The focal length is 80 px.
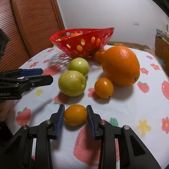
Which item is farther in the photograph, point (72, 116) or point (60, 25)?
point (60, 25)

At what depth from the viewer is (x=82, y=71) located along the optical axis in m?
0.17

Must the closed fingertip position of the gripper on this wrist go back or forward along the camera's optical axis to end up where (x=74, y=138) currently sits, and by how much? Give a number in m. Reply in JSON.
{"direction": "back", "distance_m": 0.027}

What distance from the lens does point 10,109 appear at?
0.15 m

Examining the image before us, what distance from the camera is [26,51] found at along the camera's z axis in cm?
69.5

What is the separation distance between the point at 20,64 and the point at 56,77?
78.9 cm

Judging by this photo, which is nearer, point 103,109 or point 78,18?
point 103,109

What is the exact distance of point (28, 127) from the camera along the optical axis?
0.199ft

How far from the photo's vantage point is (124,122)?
4.29 inches

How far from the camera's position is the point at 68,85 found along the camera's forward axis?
0.13 meters

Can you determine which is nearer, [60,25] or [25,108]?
[25,108]

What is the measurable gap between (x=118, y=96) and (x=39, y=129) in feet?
0.47

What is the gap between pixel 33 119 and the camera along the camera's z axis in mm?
128

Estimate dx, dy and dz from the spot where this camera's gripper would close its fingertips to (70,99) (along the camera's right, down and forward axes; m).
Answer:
(-0.015, -0.008, 0.029)

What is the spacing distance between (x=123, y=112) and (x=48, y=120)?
11.9 cm

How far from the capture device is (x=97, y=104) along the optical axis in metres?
0.14

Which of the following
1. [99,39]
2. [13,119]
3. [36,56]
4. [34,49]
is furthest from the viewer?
[34,49]

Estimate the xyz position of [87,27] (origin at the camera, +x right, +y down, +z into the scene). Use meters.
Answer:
(0.137, -1.499, 1.736)

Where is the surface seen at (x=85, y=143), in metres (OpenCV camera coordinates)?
(0.004, 0.086, 0.094)

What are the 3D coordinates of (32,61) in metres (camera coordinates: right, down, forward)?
(-0.285, -0.129, 0.366)

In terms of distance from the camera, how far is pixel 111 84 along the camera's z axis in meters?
0.14

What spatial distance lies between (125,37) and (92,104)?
2.21 m

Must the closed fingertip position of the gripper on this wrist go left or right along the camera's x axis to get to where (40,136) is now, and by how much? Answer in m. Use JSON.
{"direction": "left", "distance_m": 0.023}

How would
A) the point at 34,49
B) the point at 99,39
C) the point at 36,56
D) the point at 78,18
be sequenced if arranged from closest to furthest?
1. the point at 99,39
2. the point at 36,56
3. the point at 34,49
4. the point at 78,18

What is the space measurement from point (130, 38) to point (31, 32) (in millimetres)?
2120

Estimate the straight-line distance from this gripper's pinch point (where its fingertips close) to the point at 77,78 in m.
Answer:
0.05

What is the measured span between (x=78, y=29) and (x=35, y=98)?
0.37 m
